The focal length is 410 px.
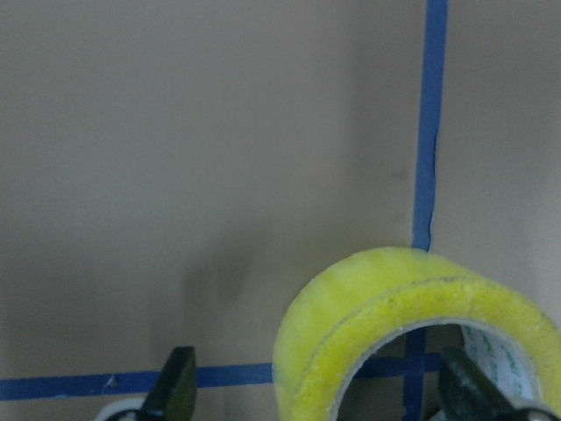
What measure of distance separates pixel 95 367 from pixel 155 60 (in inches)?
5.30

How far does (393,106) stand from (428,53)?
0.091 ft

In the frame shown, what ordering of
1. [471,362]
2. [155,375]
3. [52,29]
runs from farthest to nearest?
[155,375] > [52,29] > [471,362]

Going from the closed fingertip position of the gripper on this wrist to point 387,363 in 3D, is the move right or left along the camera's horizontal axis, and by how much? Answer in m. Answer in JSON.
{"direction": "right", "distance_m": 0.038}

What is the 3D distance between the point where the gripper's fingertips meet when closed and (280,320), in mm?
31

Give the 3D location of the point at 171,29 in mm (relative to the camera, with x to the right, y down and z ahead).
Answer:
(-46, -75, 166)

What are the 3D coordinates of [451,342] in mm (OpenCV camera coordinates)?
(82, 63, 198)

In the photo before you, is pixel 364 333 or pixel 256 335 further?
pixel 256 335

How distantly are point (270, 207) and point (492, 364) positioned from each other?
11.7 cm

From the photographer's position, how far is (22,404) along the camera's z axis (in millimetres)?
176

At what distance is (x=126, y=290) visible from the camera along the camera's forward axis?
176 mm

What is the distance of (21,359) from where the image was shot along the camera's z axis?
174mm

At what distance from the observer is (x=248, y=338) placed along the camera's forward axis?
186mm

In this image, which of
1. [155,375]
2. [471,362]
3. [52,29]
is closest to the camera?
[471,362]

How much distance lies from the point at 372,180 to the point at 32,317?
159mm

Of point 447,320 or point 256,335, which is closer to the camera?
point 447,320

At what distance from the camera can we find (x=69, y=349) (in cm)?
17.6

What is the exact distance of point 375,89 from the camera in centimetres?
18.0

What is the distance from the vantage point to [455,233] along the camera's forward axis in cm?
19.3

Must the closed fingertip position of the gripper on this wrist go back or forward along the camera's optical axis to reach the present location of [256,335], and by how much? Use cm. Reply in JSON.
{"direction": "forward", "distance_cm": 2.6}

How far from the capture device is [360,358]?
140mm

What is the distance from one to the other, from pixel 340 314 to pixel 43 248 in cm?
12.5

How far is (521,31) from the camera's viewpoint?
185 mm

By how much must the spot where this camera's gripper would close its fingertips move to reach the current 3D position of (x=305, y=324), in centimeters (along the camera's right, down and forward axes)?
(-0.3, -1.3, 0.0)

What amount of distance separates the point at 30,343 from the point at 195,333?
0.228 feet

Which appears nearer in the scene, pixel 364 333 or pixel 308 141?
pixel 364 333

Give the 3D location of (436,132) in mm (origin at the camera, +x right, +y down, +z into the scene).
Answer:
(70, -37, 185)
